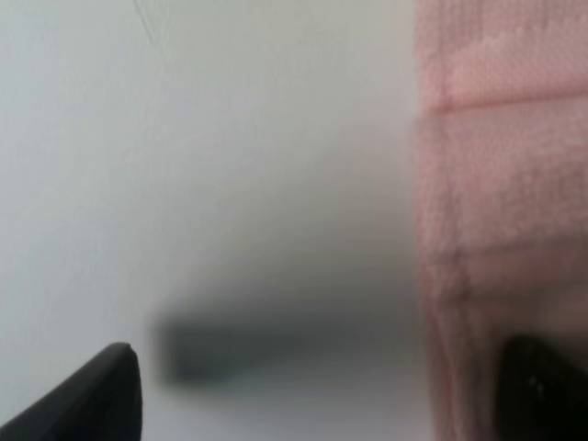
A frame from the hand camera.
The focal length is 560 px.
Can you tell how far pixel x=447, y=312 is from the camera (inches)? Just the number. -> 4.7
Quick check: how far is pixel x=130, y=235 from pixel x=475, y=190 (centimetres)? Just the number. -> 7.3
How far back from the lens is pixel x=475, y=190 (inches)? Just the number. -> 4.3
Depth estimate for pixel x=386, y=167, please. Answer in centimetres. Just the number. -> 11.2
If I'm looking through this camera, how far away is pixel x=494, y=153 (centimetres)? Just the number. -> 10.8
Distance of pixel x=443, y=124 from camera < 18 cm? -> yes
